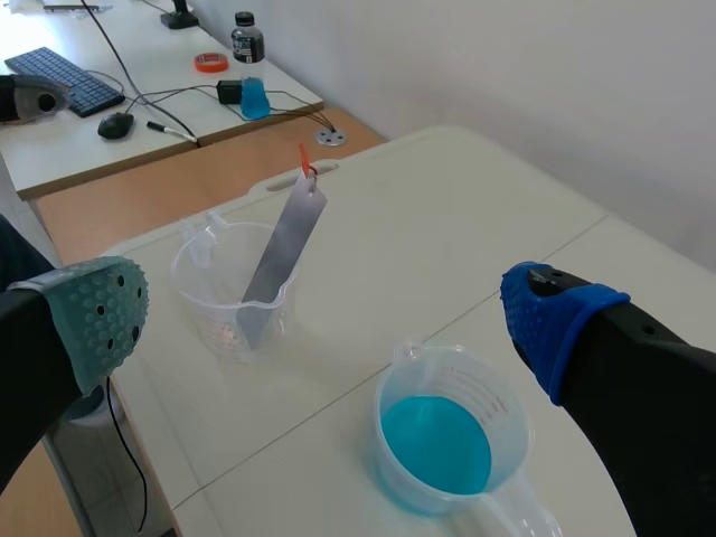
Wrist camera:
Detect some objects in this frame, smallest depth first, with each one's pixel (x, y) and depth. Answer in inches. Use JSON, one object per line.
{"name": "measuring cup", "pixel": [453, 373], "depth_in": 11.4}
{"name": "blue liquid", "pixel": [435, 439], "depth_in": 12.1}
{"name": "measuring cup", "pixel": [213, 270], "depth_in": 13.9}
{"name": "plastic bottle", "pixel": [247, 40], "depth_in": 35.6}
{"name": "black computer mouse", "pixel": [116, 125], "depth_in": 36.9}
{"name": "blue liquid", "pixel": [254, 102], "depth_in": 39.9}
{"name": "computer keyboard", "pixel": [90, 95], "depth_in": 40.3}
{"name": "black power adapter", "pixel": [228, 92], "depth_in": 40.9}
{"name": "red tape roll", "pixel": [206, 62], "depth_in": 47.0}

